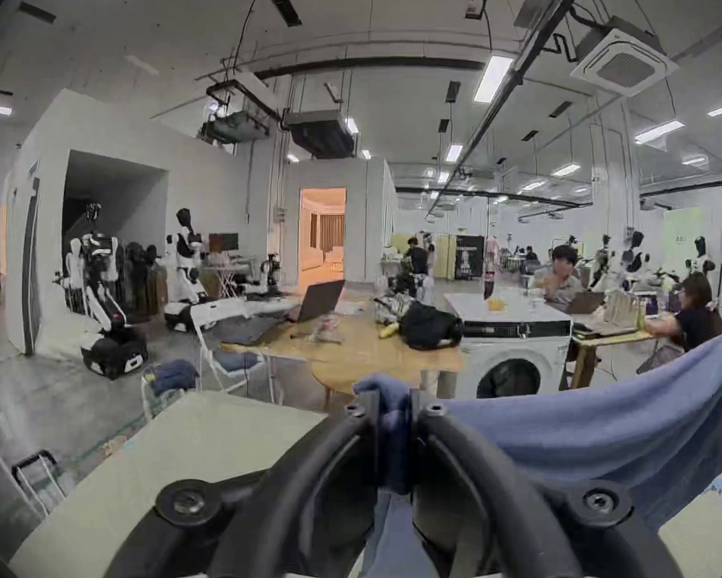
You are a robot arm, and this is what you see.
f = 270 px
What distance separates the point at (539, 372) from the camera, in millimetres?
Somewhere near 1136 millimetres.
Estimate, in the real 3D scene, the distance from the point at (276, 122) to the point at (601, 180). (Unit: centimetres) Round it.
The distance is about 759 centimetres.
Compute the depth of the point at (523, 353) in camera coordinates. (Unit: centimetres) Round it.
Close to 113 centimetres.
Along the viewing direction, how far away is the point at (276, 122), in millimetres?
Roughly 5143 millimetres.
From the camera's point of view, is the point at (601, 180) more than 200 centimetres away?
yes
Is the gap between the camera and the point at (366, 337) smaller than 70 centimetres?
no
